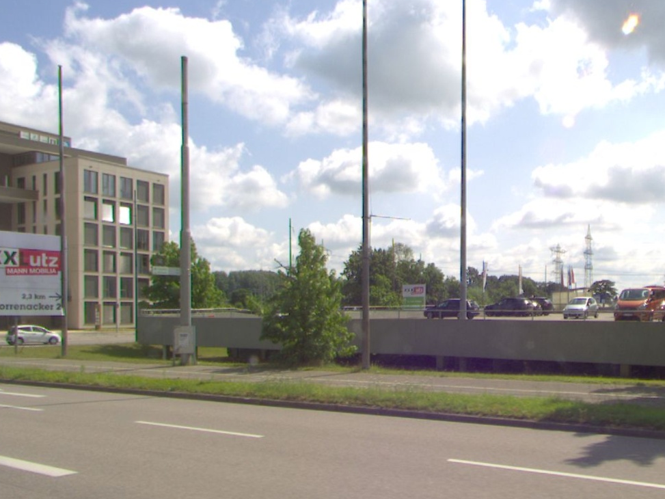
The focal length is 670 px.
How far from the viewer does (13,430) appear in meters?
10.7

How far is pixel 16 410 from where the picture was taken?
13339mm

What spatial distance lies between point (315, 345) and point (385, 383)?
5398 millimetres

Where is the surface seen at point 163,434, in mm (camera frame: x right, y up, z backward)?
(-2351, -2535, -9931)

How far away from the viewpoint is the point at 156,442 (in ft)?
30.2

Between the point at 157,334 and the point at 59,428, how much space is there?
2355 centimetres

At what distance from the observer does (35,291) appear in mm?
39817

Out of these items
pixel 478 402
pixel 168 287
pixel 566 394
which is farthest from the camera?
pixel 168 287

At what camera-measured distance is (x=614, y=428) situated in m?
8.73

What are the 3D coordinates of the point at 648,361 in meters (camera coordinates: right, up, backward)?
(9.34, -3.14, -18.52)

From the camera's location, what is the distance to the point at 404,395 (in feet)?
40.3

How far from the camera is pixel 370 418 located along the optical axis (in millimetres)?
11152

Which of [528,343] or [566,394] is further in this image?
[528,343]

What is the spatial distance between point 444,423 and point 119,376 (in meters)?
11.4

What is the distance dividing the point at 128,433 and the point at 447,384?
23.5 feet

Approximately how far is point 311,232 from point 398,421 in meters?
11.9

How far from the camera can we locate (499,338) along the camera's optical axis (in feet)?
71.7

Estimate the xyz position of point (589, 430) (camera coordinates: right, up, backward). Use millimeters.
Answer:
(3622, -2451, -8899)

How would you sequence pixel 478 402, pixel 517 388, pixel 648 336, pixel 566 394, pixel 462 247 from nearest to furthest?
pixel 478 402
pixel 566 394
pixel 517 388
pixel 648 336
pixel 462 247

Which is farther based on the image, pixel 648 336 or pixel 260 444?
pixel 648 336

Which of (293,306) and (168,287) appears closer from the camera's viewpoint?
(293,306)

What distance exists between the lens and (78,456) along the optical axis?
831 centimetres

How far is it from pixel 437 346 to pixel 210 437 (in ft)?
49.2
